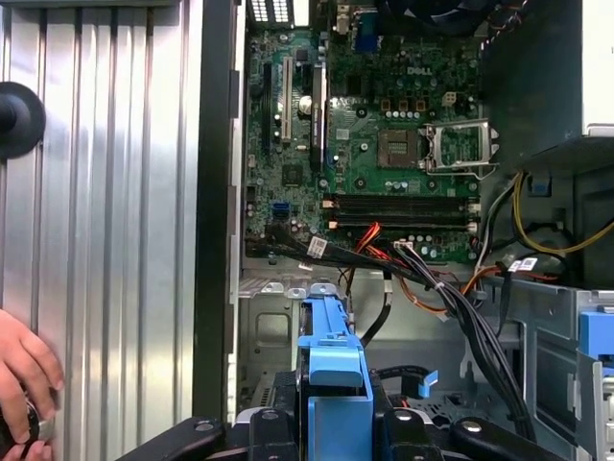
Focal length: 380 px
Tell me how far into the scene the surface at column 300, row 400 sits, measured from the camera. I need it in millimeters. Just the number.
128
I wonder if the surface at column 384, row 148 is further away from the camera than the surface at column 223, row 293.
yes
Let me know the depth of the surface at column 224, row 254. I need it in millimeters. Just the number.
240
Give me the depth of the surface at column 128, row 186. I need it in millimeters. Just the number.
415
